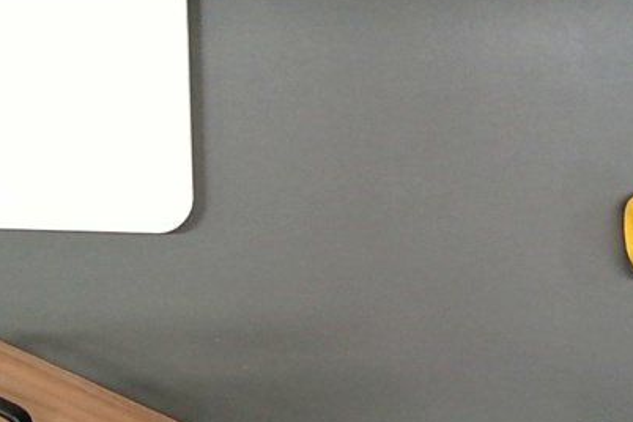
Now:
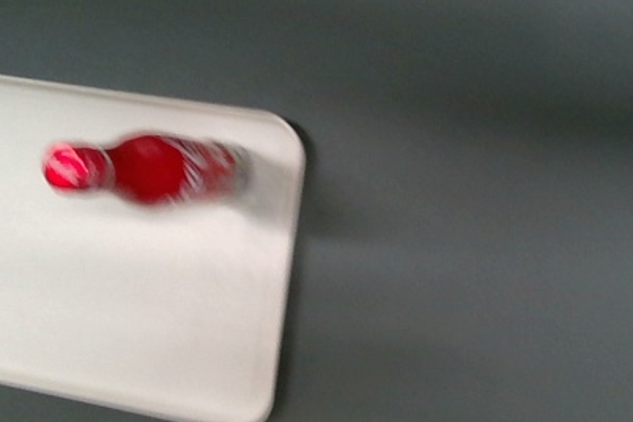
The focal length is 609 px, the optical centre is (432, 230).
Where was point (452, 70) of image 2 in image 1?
out of view
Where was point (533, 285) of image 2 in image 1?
[407, 68]
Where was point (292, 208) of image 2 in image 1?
[183, 24]
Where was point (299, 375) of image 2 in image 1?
[212, 178]
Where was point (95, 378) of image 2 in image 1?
[21, 209]
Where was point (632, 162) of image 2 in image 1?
out of view
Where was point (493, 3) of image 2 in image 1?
out of view
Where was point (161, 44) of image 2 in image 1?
out of view
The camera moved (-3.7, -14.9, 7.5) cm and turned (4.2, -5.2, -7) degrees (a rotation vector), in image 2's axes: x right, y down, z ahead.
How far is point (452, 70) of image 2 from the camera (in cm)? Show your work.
Same point in image 1: out of view, so can't triangulate
Estimated depth ≈ 48.0 cm
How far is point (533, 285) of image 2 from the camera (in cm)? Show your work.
Same point in image 1: (407, 68)
Lens distortion: small
With the camera's turn undone = (407, 68) rotated by (-4.2, 5.2, 7) degrees = (479, 116)
Parallax in y = 116 - 285 = -169 px
Pixels from centre = 116 - 230 = -114 px
Depth = (focal length * move down - pixels from centre * move ahead) / parallax = (609 * (-14.9) - (-114) * 7.5) / (-169) = (-9074.1 - (-855)) / (-169) = -8219.1 / (-169) = 48.6 cm
